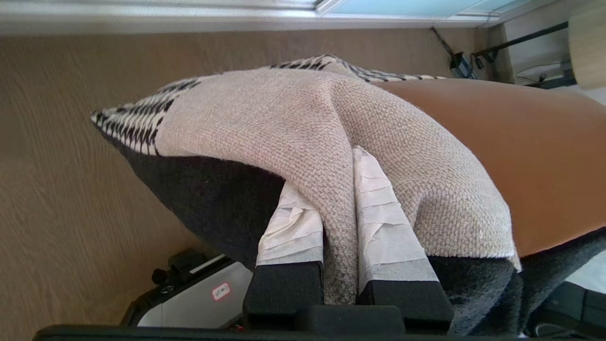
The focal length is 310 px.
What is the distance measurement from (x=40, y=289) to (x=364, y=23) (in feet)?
3.920

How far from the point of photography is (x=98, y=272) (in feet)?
2.101

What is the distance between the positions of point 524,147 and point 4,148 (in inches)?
30.97

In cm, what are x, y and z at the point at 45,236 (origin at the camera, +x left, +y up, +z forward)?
(50.4, -12.3, 59.2)

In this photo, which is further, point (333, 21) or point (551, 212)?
point (333, 21)

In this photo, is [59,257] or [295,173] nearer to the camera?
[295,173]

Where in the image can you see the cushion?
[283,108]

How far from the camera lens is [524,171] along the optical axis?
196 mm

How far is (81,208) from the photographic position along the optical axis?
0.632 m

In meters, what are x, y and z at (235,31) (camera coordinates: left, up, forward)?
(0.189, 0.389, 0.841)

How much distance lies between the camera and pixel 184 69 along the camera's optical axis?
0.748 meters

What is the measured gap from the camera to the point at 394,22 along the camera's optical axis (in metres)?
1.227

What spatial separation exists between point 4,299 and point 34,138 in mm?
298

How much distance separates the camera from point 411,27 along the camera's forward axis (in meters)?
1.326

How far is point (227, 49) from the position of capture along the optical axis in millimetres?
819

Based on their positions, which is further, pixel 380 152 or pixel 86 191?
pixel 86 191

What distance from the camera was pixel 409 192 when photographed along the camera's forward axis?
0.123 metres

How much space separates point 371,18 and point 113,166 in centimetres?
97.3
